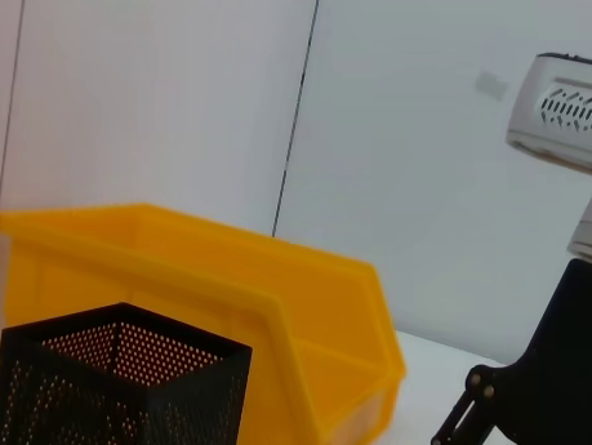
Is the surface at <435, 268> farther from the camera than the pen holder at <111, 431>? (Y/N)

Y

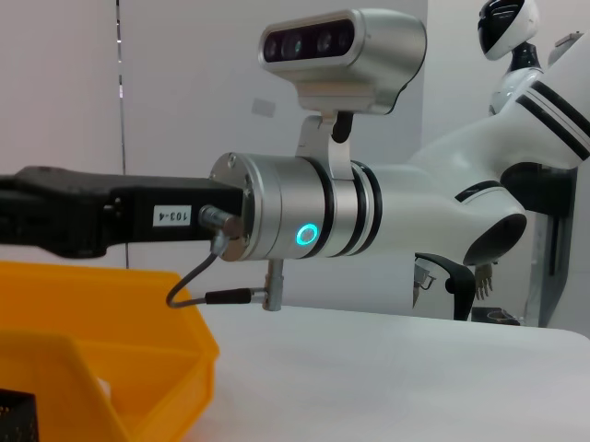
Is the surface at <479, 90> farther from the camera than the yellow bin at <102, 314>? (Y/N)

Y

